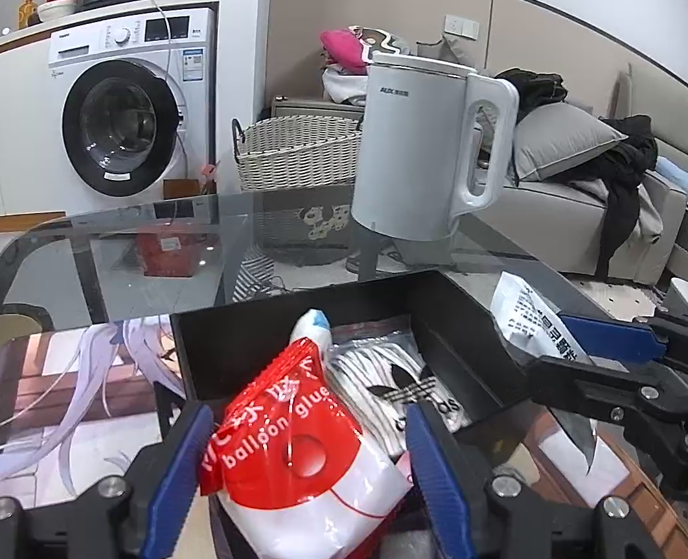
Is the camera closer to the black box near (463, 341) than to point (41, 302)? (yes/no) yes
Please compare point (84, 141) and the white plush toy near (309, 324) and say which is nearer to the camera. the white plush toy near (309, 324)
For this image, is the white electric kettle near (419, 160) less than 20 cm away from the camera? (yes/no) no
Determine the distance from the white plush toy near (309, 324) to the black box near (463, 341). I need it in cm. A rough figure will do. 10 cm
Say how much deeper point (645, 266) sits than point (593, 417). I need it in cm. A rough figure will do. 134 cm
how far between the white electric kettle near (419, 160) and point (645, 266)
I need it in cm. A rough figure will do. 166 cm
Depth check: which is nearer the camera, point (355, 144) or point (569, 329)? point (569, 329)
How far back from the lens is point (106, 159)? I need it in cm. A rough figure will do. 118 cm
